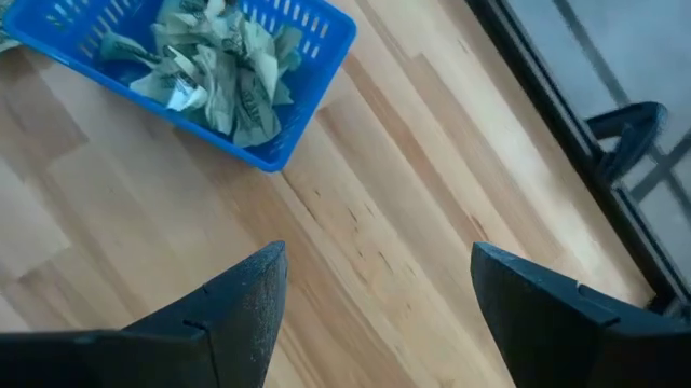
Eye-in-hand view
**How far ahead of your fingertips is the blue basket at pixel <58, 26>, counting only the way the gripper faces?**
Still 11.7 cm.

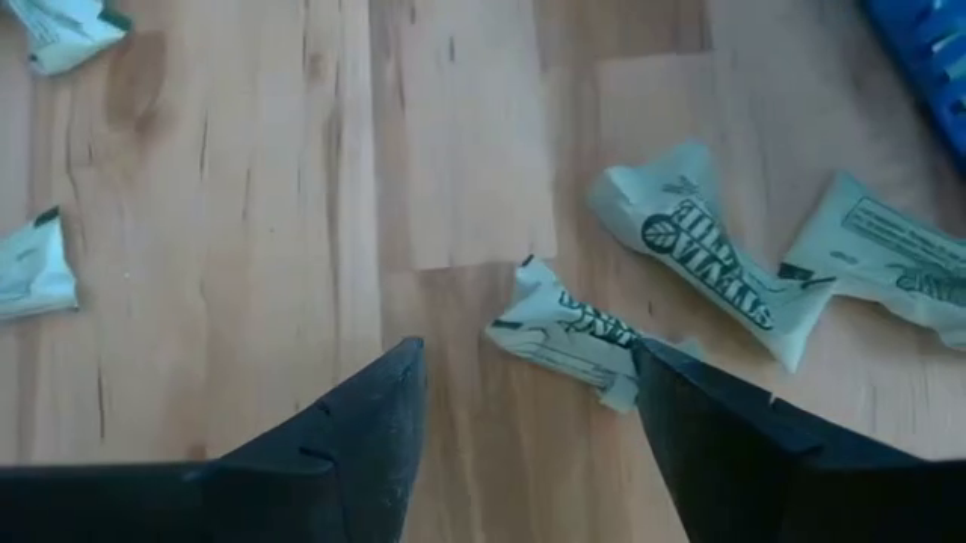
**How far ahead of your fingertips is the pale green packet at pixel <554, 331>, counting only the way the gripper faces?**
Still 0.5 cm.

